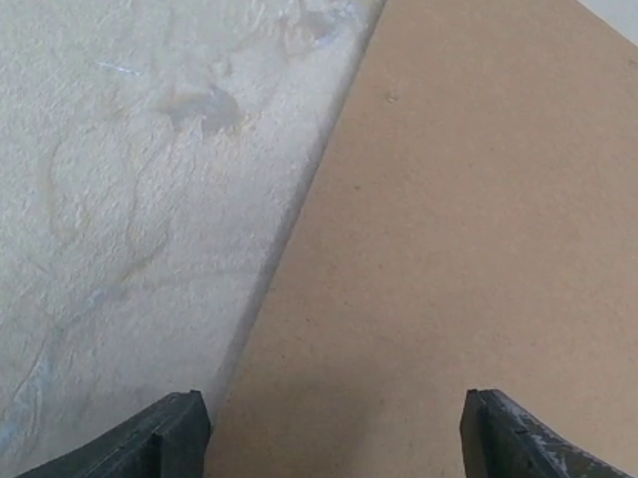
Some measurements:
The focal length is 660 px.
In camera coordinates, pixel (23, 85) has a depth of 17 centimetres.
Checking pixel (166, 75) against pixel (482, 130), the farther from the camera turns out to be pixel (482, 130).
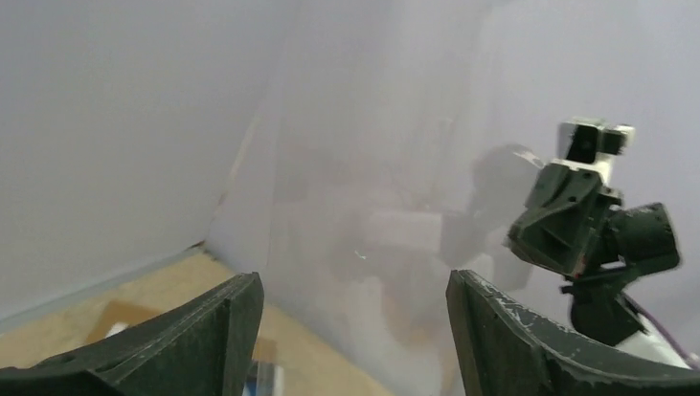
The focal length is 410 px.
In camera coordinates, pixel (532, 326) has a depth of 9 centimetres.
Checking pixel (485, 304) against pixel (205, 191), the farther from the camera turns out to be pixel (205, 191).
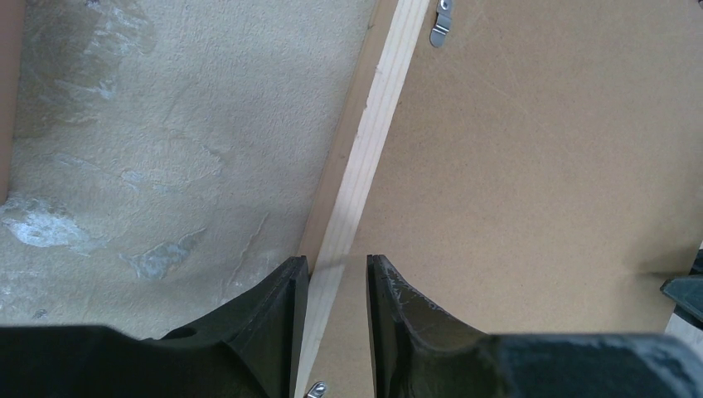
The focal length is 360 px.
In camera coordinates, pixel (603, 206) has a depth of 24 centimetres.
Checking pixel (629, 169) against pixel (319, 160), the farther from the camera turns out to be pixel (629, 169).
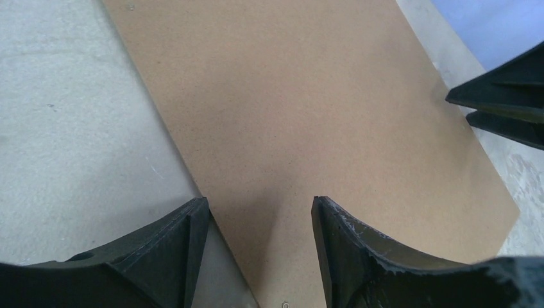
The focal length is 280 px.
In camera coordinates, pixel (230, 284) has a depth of 14 centimetres.
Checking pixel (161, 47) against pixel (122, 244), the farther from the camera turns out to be pixel (161, 47).
